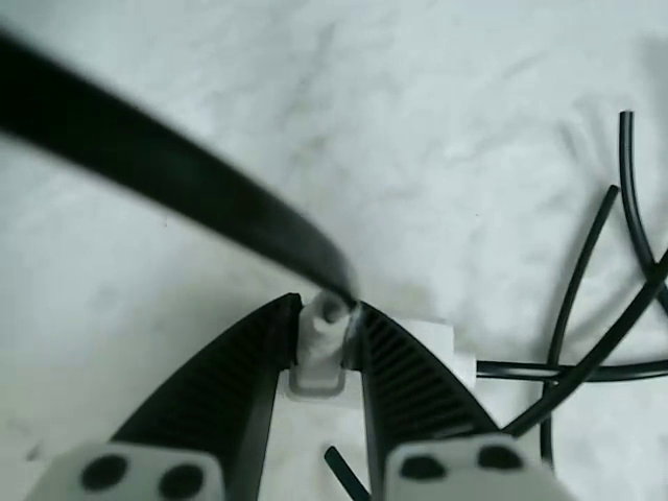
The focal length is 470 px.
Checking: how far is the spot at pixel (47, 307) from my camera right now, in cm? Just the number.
16.5
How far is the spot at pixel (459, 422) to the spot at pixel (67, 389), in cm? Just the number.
13.4
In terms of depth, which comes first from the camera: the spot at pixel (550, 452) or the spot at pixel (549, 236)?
spot at pixel (550, 452)
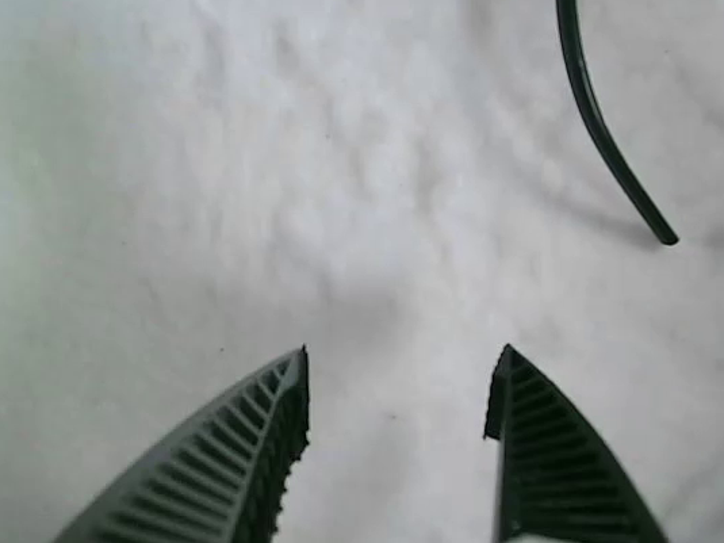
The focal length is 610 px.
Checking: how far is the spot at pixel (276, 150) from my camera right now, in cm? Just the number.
16.9
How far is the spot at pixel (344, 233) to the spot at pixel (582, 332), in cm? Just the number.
6.6
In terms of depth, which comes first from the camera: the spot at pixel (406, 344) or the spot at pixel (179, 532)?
spot at pixel (179, 532)
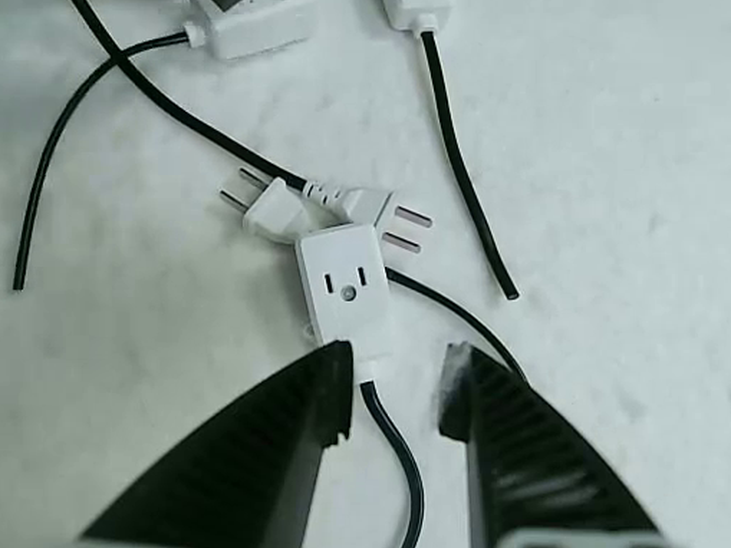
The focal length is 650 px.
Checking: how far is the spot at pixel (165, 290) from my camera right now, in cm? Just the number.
25.1
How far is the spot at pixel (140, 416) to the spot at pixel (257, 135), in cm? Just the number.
12.2
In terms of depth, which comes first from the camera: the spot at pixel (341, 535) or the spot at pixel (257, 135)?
spot at pixel (341, 535)
